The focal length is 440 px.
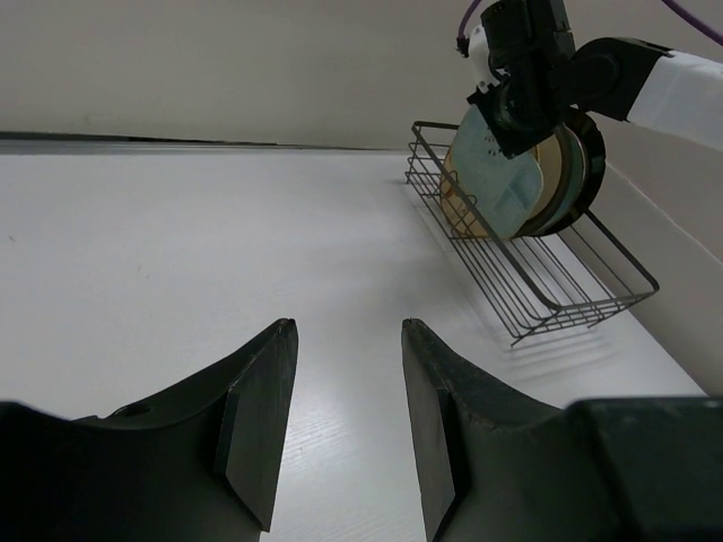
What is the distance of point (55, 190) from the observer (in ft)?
1.778

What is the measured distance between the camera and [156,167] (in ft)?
2.059

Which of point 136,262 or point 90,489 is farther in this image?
point 136,262

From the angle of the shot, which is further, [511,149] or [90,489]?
[511,149]

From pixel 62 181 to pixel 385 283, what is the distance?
43.8 centimetres

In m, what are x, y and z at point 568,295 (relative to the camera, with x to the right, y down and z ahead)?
(0.350, 0.030, 0.755)

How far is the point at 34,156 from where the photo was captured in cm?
56.8

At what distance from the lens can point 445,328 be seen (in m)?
0.603

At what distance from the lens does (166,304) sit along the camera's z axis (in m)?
0.485

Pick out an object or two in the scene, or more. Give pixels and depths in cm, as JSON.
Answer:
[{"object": "dish rack", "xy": [542, 296], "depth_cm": 58.3}]

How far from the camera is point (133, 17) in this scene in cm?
55.2

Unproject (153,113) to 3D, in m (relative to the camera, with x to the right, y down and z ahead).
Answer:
(-0.315, -0.244, 0.651)

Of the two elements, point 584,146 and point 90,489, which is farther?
point 584,146

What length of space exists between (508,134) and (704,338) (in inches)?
20.56

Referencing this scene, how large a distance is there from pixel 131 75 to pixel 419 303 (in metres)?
0.506

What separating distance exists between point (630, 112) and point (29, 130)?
718mm

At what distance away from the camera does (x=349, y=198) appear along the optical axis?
28.70 inches

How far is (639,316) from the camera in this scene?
810 mm
